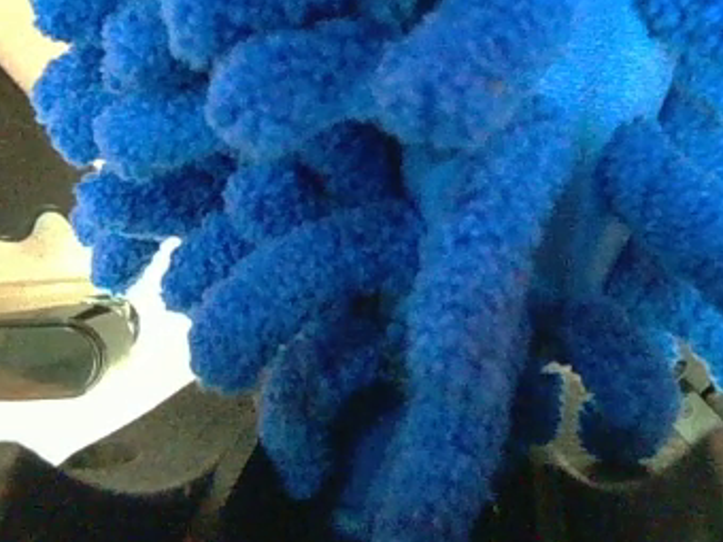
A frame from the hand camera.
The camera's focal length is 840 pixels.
What's the camera's distance to the point at (18, 358)?
The point at (18, 358) sits about 11.0 inches away.
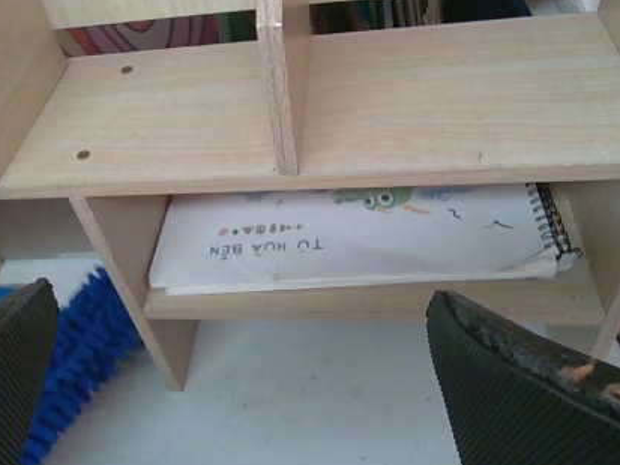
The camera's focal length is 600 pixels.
What's the camera's distance to the point at (116, 431)?
The point at (116, 431) sits about 19.4 inches away.
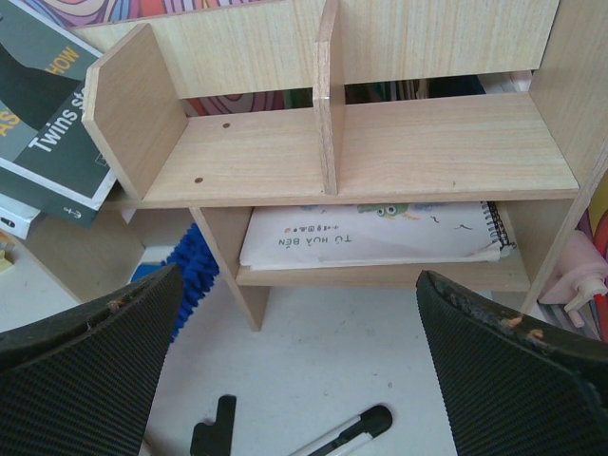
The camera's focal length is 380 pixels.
What's the camera's distance to the point at (506, 31)?
The point at (506, 31) sits about 12.9 inches away.
